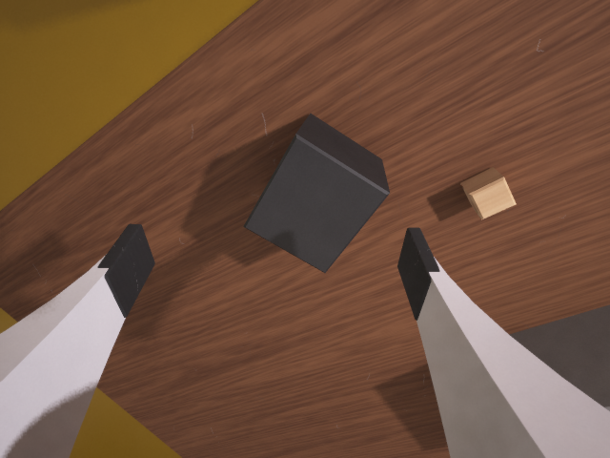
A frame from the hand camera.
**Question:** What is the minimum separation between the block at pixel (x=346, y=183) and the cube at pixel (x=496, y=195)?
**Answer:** 5.6 centimetres.

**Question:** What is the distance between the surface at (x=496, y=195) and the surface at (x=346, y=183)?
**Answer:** 10.4 centimetres.

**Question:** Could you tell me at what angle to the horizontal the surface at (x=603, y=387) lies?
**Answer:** 90°.

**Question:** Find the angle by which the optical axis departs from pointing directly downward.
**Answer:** 30°.

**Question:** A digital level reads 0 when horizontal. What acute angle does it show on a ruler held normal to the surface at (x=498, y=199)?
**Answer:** 90°.

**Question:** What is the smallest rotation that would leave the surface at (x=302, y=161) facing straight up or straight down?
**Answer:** 0°.

